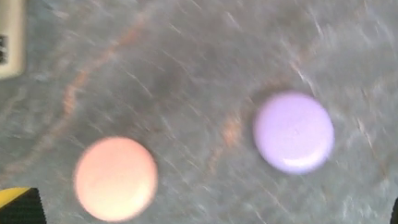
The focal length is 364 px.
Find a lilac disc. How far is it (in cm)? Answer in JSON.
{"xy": [294, 131], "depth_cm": 22.0}
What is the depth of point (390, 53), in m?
0.252
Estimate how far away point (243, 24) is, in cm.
26.1
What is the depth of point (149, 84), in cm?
25.1
